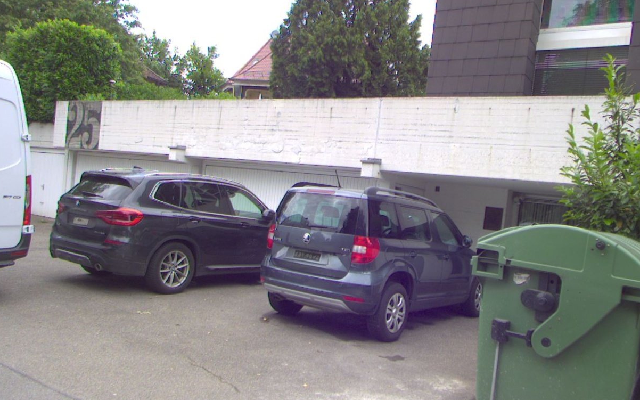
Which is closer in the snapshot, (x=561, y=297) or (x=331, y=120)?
(x=561, y=297)

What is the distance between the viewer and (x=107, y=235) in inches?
271

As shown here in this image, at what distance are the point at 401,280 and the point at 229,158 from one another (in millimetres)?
6834

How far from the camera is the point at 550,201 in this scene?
10.7 m

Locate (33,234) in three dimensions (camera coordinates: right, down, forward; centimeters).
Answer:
(-334, 40, 639)

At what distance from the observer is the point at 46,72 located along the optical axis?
54.7ft

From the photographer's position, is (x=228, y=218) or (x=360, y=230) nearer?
(x=360, y=230)

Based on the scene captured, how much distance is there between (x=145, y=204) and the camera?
7108 millimetres

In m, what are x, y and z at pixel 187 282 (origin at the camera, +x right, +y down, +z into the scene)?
(-1.86, 1.12, 7.51)

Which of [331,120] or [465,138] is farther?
[331,120]

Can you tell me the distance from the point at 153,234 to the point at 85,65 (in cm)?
1126

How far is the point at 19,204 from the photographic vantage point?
624 centimetres

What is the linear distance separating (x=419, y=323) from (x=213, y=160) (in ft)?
24.9

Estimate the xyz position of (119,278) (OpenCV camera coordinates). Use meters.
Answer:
(-3.08, 1.17, 8.27)

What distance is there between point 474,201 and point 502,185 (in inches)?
56.5

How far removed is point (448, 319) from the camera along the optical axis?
750 cm

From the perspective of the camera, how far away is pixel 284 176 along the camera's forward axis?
12.0 m

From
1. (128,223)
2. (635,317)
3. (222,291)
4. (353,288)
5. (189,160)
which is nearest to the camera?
(635,317)

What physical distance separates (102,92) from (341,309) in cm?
1399

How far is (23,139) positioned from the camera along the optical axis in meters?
6.26

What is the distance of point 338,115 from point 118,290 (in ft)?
17.3

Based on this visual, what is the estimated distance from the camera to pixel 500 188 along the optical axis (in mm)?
10537

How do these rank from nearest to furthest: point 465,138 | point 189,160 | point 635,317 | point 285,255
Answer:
point 635,317 → point 285,255 → point 465,138 → point 189,160
